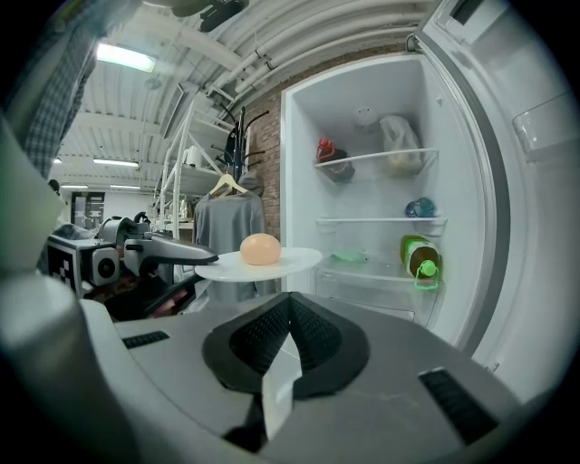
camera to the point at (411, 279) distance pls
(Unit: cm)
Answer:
27.5 cm
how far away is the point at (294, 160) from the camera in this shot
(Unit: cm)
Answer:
36.0 cm
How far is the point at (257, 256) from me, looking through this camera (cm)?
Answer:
15.8 cm
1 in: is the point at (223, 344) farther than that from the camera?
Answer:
yes
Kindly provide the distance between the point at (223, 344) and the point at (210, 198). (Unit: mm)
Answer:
778 mm
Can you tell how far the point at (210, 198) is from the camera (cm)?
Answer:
67.2 cm
